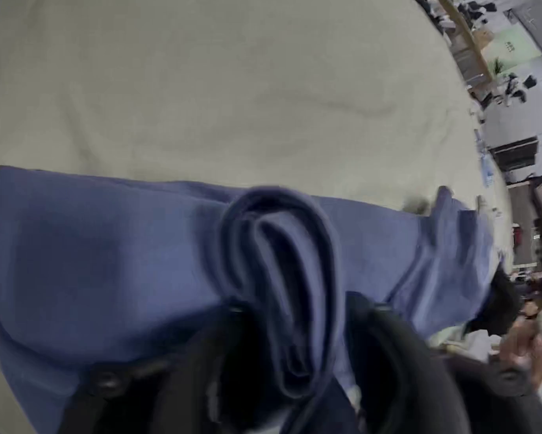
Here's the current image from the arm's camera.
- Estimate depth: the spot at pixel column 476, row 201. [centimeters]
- 36.0 cm.
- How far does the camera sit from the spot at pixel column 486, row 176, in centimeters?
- 45.9 cm.
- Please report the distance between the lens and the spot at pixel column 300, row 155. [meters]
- 0.131 m.
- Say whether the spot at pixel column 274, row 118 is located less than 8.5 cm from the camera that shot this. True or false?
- False.
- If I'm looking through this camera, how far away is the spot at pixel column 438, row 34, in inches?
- 20.3 in.
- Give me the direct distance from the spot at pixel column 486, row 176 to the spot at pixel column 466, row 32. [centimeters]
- 132.2 cm.
